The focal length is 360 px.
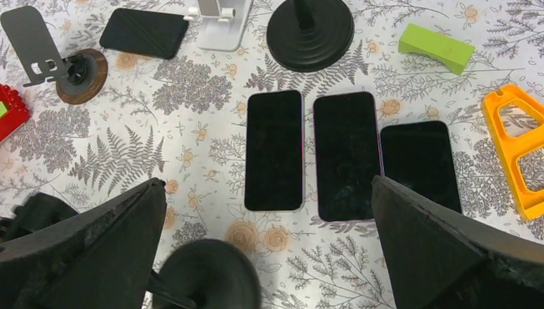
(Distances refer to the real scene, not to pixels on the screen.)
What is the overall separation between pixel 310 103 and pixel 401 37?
0.129 m

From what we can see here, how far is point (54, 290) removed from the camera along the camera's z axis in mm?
74

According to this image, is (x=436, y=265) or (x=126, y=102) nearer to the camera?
(x=436, y=265)

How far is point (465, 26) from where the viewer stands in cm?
41.0

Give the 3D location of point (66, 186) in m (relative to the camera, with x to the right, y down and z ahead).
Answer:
(-0.293, 0.045, 0.511)

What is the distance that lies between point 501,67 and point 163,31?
443mm

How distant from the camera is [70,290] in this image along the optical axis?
80 millimetres

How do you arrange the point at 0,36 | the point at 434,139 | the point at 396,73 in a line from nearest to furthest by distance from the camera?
the point at 434,139, the point at 396,73, the point at 0,36

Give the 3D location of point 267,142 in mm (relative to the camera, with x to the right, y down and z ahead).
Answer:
(-5, -15, 433)

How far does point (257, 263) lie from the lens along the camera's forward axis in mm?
409

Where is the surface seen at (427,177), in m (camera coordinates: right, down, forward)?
(0.161, 0.023, 0.373)

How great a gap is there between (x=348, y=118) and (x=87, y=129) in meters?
0.377

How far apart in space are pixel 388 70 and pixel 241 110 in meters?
0.187

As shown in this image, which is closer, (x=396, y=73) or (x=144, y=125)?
(x=396, y=73)

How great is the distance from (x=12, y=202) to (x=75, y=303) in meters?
0.565

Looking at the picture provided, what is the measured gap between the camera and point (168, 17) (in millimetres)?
529

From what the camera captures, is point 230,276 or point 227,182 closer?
point 230,276

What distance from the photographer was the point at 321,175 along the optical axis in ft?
1.333

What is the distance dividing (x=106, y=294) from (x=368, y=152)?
1.108 ft

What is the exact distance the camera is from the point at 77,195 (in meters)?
0.501

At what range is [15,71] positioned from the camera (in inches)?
23.82

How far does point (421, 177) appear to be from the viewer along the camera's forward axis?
0.375 meters

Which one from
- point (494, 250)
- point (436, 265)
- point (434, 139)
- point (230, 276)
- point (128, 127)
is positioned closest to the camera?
point (494, 250)
